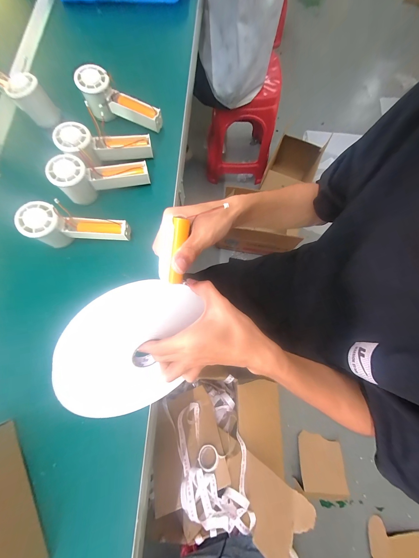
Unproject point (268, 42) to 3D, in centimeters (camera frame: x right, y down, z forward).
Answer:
(18.5, -73.9, 60.1)

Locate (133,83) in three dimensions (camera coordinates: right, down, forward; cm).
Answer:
(-25.3, -65.3, 64.1)

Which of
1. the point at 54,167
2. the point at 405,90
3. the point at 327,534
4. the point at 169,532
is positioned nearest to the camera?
the point at 54,167

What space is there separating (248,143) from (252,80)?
65.4 centimetres

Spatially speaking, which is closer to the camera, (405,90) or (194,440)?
(194,440)

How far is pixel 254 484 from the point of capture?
523 millimetres

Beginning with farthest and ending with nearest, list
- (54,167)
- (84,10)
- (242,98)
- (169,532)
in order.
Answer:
(242,98), (169,532), (84,10), (54,167)

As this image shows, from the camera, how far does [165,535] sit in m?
0.51

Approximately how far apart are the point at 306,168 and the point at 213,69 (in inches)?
26.94

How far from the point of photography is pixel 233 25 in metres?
0.55

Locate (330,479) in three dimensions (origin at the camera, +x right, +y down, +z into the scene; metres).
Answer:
(0.552, 0.918, 0.880)

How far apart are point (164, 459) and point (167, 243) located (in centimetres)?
65.1

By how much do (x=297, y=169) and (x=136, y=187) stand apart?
1047 mm

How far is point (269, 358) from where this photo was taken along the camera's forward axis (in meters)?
0.21

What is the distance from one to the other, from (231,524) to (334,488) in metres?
0.69

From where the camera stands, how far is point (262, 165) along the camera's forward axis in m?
1.08

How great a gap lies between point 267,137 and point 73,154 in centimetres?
92.4

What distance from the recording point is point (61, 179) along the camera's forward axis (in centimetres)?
29.9

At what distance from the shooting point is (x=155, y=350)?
21.2cm

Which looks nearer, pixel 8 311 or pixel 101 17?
pixel 8 311

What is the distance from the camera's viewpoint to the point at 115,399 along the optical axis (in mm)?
235

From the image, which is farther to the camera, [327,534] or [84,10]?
[327,534]

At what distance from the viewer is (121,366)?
0.23 meters
